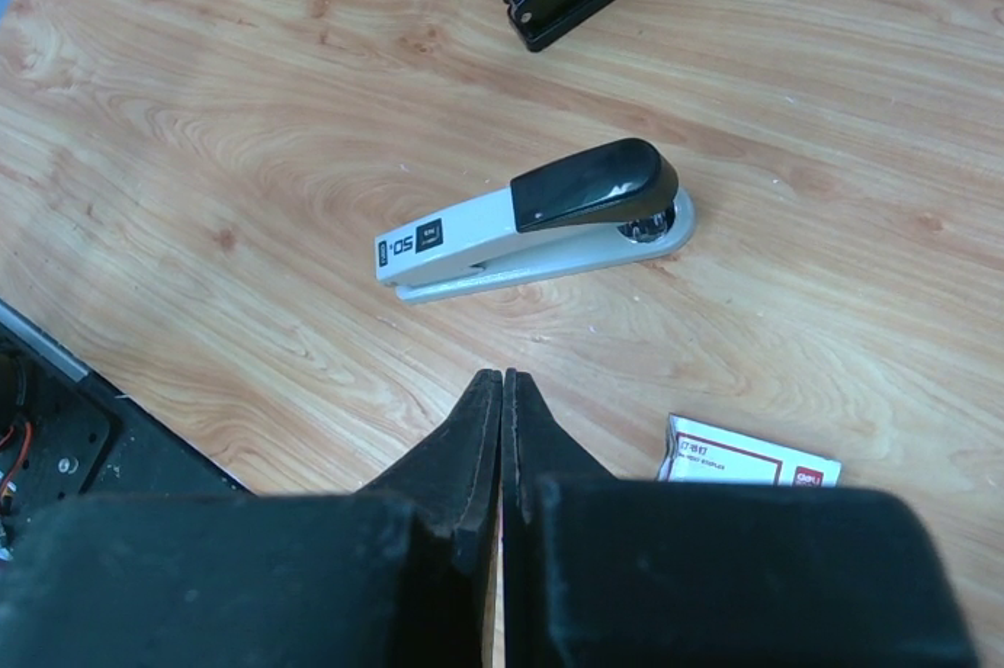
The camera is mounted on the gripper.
How far away does the stapler @ 590,214 sit from the point where this was shot? Reply in plain English.

The stapler @ 590,214 has a depth from the camera of 25.1cm.

Work out how far the white-and-red box is from the camera's viewpoint. Reply in plain English.

From where the picture was taken, the white-and-red box is about 25.6cm away.

What is the maximum extent of the stapler @ 590,214? Reply in plain English.

The maximum extent of the stapler @ 590,214 is roughly 14.3cm.

